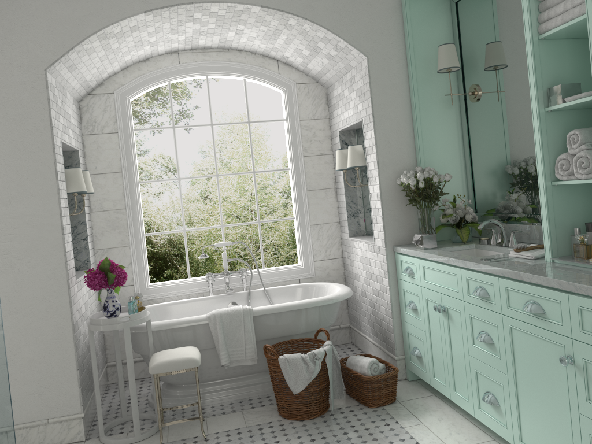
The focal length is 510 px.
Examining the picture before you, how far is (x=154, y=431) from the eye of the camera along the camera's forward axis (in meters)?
3.78

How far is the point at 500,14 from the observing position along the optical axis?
12.4 ft

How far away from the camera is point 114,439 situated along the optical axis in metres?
3.67

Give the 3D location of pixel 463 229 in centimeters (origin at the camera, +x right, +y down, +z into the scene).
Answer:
(131, 23, 401)

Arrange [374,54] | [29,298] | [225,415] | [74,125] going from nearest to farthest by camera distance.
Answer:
[29,298] < [225,415] < [374,54] < [74,125]

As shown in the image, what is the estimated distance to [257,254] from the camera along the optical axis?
34.2 feet

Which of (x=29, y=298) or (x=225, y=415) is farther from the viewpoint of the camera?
(x=225, y=415)

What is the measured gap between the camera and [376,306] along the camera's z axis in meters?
4.66

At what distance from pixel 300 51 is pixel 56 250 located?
2.78 m

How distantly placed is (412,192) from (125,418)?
289cm

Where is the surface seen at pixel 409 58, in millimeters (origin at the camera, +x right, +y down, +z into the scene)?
(957, -1200, 4317)

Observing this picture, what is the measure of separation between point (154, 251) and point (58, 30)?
22.0 ft

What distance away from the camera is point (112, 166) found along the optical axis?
499 centimetres

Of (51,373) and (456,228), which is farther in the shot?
(456,228)

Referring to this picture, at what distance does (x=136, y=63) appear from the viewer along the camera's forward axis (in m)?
5.04

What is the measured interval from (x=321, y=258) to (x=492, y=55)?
103 inches

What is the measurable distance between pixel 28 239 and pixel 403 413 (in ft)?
9.83

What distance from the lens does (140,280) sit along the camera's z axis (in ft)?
16.5

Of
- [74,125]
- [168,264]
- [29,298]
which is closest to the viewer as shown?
[29,298]

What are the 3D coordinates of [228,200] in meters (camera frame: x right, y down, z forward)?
(-1.37, 0.00, 10.31)

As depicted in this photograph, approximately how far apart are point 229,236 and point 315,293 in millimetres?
5507

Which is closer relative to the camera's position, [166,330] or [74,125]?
[166,330]

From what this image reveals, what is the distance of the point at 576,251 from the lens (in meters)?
12.9
